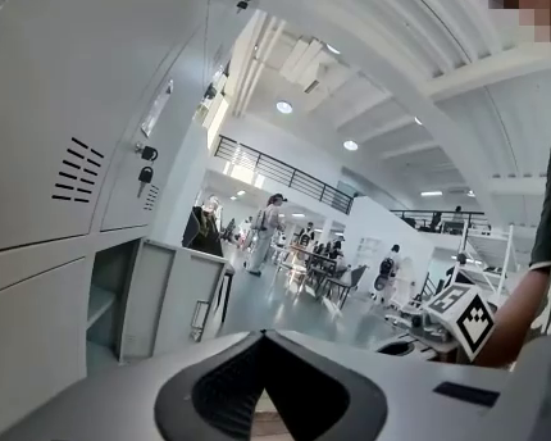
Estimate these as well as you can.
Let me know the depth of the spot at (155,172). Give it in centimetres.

38.6 cm.

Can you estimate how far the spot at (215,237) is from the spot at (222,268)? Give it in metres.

0.837 m.

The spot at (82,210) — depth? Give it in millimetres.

163 mm.

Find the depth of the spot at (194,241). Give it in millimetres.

1238 mm.

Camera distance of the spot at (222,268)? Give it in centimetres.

54.9 cm.

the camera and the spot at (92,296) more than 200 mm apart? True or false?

True.

